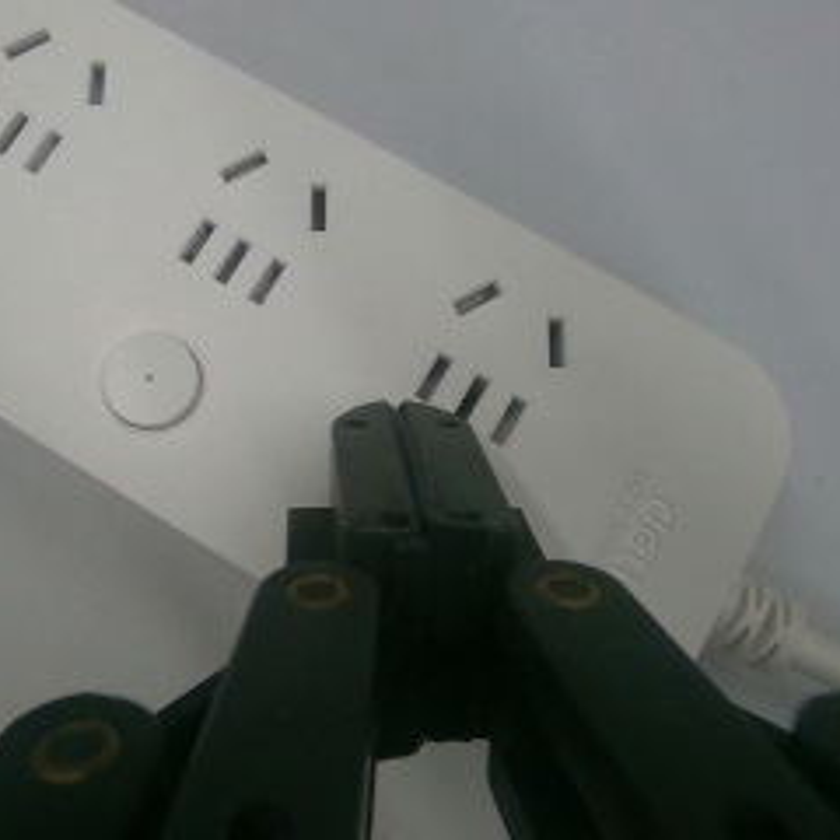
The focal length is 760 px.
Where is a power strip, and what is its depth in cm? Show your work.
Location: (96, 225)
Opposite edges: (65, 456), (269, 89)
Size in the image = sqrt((269 - 65)**2 + (456 - 89)**2) = 420 px
Physical size ~ 6.7 cm
Distance = focal length * physical size / size in the image = 760 * 6.7 / 420 = 12.1 cm
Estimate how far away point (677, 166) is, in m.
0.154
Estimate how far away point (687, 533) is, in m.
0.109
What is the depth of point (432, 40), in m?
0.159
